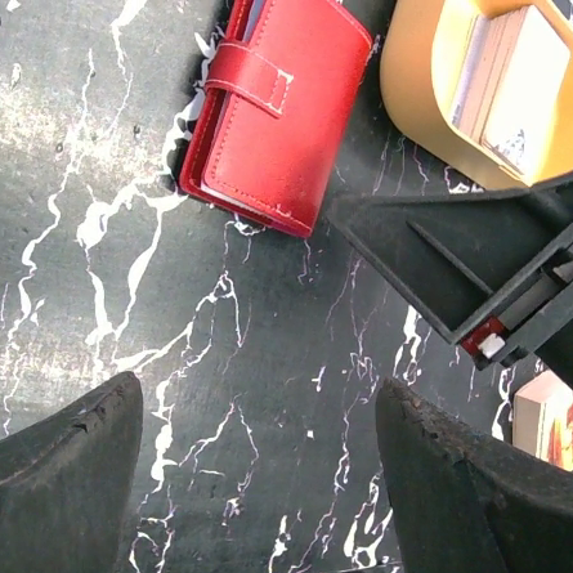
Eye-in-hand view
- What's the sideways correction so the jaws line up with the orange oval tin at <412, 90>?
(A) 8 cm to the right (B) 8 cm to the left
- A
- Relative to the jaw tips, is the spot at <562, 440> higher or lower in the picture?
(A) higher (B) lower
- B
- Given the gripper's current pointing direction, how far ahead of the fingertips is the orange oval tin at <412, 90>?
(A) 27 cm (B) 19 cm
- B
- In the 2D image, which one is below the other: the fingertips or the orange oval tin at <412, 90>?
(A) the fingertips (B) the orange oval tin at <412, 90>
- A
